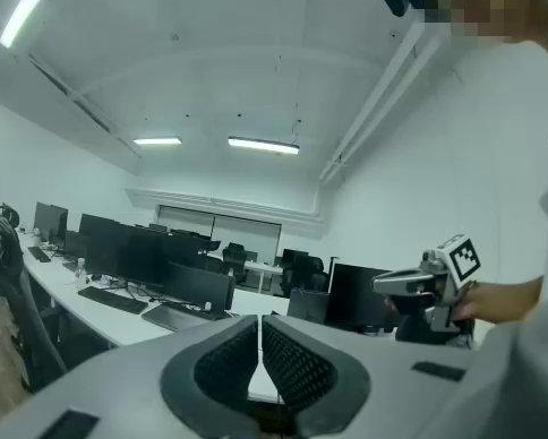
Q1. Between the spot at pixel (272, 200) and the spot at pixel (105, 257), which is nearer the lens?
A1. spot at pixel (105, 257)

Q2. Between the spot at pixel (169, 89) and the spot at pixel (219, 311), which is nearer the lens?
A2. spot at pixel (219, 311)

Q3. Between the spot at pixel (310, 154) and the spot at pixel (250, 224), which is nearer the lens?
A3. spot at pixel (310, 154)

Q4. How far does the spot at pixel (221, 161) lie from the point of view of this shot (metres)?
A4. 4.13

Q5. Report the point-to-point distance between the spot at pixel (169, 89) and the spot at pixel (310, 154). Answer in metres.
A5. 3.05

